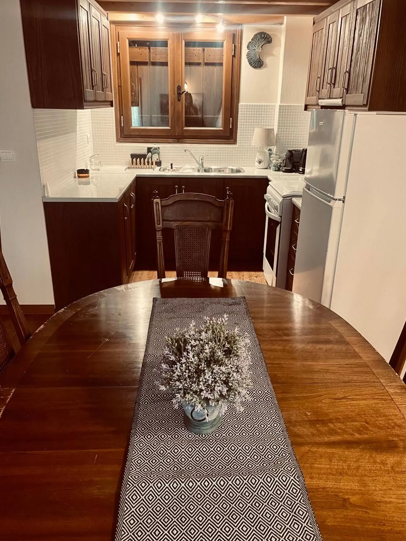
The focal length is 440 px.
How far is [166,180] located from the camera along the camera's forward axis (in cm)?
433

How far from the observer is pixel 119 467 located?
0.95 m

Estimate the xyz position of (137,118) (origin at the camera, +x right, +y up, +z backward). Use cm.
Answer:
(-71, 165, -480)

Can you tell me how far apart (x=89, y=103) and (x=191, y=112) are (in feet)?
5.72

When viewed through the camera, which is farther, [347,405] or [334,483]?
[347,405]

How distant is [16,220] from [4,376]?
2271mm

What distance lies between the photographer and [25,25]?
2928 millimetres

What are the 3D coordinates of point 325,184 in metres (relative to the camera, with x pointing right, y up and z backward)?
(0.70, 0.49, -2.50)

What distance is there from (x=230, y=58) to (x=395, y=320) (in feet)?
11.0

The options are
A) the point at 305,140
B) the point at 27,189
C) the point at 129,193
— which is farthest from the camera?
the point at 305,140

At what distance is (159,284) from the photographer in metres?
1.96

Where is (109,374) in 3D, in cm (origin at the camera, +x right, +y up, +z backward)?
(-27, -31, -129)

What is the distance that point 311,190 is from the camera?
9.07 ft

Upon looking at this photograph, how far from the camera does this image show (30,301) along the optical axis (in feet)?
11.4

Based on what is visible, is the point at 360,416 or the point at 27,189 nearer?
the point at 360,416

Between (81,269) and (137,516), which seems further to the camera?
(81,269)

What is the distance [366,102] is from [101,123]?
307 centimetres

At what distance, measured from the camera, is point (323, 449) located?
999mm

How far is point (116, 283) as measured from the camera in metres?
3.46

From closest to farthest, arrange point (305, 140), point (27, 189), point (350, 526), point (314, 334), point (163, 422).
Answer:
point (350, 526)
point (163, 422)
point (314, 334)
point (27, 189)
point (305, 140)

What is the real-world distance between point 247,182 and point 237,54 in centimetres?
142

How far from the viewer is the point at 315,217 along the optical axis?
2.69 metres

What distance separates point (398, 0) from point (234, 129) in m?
2.55
